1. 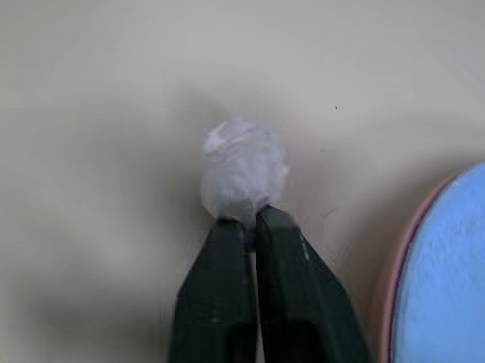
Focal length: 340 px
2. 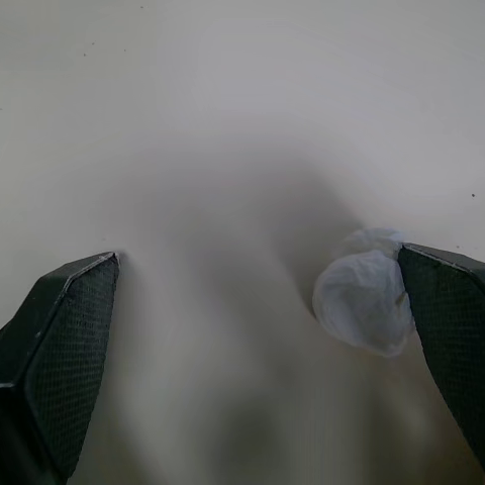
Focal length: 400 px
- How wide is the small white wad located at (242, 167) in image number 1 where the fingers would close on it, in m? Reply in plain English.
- It's about 0.025 m across.
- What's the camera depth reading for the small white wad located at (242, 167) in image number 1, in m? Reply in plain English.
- About 0.089 m.
